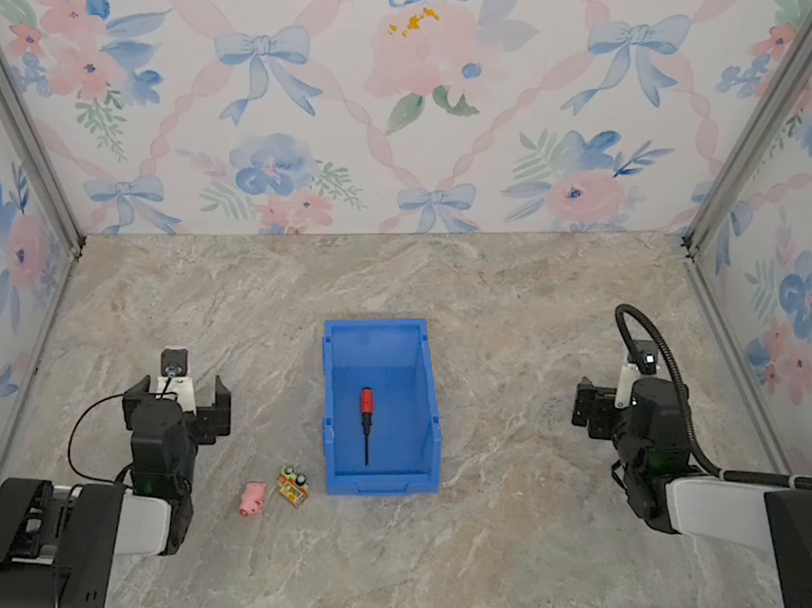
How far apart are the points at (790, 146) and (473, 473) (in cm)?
70.8
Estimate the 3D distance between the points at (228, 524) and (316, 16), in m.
0.73
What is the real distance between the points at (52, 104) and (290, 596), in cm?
82.1
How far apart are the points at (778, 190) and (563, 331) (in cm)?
39.9
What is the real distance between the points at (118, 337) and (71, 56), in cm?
44.4
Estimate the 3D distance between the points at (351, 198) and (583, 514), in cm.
65.2
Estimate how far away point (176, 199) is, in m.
1.19
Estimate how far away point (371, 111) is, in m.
1.06
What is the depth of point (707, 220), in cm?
119.2
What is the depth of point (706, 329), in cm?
110.5
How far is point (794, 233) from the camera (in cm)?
100.5
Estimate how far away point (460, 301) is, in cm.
113.3
